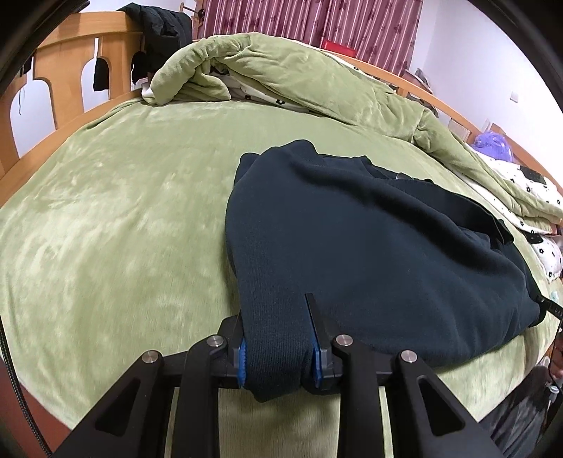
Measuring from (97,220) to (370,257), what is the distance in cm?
27.3

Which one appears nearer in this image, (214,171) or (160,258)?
(160,258)

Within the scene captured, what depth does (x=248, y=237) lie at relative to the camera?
5.61 inches

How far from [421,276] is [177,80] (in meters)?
0.707

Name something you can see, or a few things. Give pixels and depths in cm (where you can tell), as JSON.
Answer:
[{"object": "plush olive-green blanket", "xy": [116, 218], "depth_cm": 18.2}, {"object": "pale wooden bedstead", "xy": [67, 59]}]

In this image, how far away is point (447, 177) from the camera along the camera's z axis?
19.10 inches

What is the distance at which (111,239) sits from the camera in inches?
6.43

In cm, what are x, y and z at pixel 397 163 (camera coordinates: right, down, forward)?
(27.3, -18.5, 41.4)

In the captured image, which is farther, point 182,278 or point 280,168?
point 280,168

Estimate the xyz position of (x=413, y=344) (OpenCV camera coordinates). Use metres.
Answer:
(0.091, 0.066, 0.113)

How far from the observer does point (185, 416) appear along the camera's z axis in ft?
0.132

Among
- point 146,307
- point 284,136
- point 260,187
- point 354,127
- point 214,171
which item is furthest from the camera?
point 354,127

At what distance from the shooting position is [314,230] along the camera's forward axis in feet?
0.550

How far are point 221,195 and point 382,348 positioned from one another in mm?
210

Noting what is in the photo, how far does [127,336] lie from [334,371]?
135 mm

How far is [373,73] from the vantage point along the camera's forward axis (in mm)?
733

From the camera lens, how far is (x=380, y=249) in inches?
6.48

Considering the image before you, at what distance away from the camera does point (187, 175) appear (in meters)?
0.248
